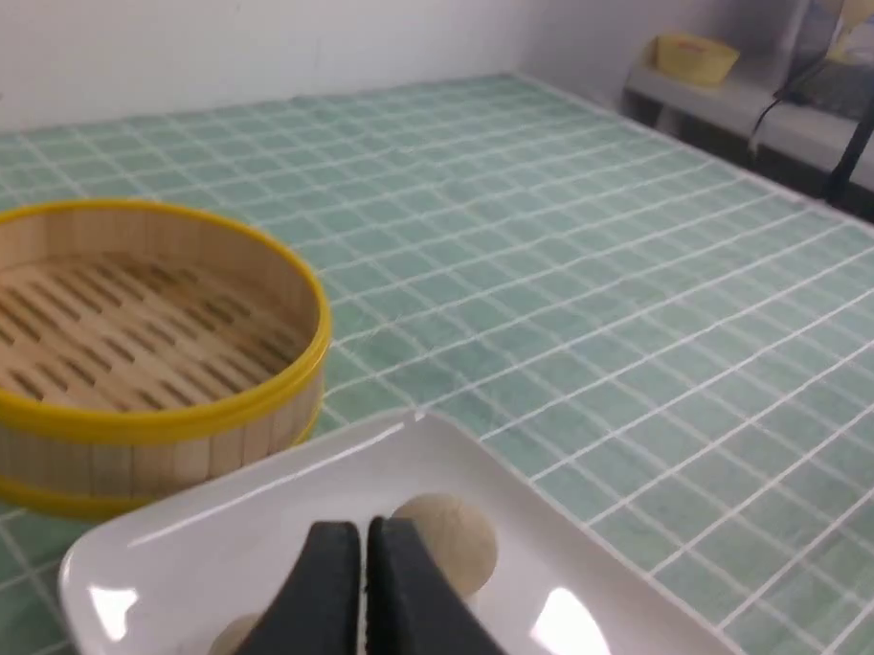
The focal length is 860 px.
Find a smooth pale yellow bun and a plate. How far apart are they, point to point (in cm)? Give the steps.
Smooth pale yellow bun: pixel (452, 525), depth: about 38.4 cm
Plate: pixel (179, 568), depth: about 38.5 cm
Difference in the image plane: about 12.3 cm
Depth difference = 38.5 - 38.4 = 0.1 cm
Distance = sqrt(difference in the image plane^2 + depth difference^2) = sqrt(12.3^2 + 0.1^2) = 12.3 cm
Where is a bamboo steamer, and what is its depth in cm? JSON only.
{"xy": [116, 322], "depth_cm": 49.7}
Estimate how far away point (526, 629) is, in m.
0.393
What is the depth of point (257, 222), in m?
0.693
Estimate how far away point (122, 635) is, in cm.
35.3
